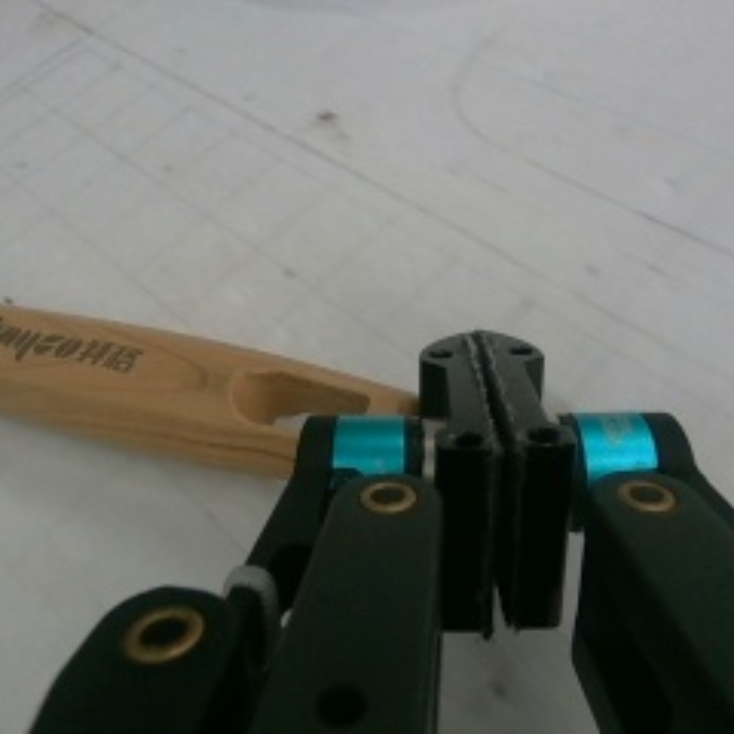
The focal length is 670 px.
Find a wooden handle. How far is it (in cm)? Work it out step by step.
Location: (142, 389)
Opposite edges: (125, 445), (150, 332)
Size in the image = sqrt((150 - 125)**2 + (445 - 332)**2) = 116 px
True size ~ 2.1 cm
Distance from the camera = focal length * true size / size in the image = 670 * 2.1 / 116 = 12.1 cm
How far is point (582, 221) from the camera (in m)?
0.14
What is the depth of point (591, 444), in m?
0.08
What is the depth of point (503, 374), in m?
0.09
